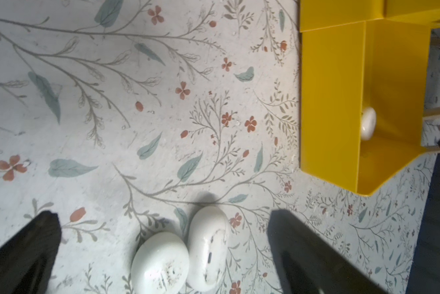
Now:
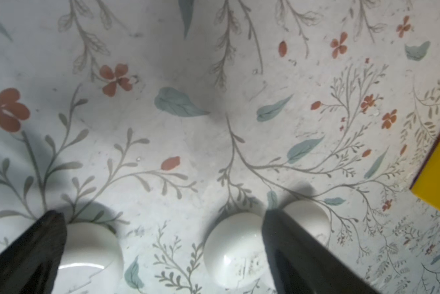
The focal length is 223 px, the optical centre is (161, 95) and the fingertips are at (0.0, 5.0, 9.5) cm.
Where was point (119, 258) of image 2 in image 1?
out of view
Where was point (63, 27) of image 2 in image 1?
out of view
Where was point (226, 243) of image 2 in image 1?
[143, 265]
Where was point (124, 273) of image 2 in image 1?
out of view
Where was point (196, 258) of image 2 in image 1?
[130, 289]
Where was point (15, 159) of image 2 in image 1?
out of view
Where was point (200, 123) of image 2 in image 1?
[93, 176]
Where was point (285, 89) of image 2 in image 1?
[153, 131]
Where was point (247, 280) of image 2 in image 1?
[171, 290]
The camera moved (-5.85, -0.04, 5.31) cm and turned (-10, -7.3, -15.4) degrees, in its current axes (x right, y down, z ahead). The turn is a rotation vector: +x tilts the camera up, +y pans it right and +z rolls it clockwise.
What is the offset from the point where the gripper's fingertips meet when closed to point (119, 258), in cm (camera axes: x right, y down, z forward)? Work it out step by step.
In image 1: out of view, so can't triangulate
Depth by eye ≈ 11.6 cm
Right of the camera ≈ -2.2 cm
Down from the camera ≈ 8.0 cm
Offset = (right, down, depth) - fingertips = (-2.2, 8.0, 11.6) - (0.0, 5.0, 9.5) = (-2.2, 3.0, 2.1) cm
Between the fingers? no
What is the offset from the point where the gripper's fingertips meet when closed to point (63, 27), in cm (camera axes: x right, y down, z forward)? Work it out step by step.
In image 1: out of view, so can't triangulate
Depth by eye ≈ 8.6 cm
Right of the camera ≈ -3.8 cm
Down from the camera ≈ -2.4 cm
Offset = (right, down, depth) - fingertips = (-3.8, -2.4, 8.6) - (0.0, 5.0, 9.5) = (-3.8, -7.4, -0.9) cm
Between the fingers? no
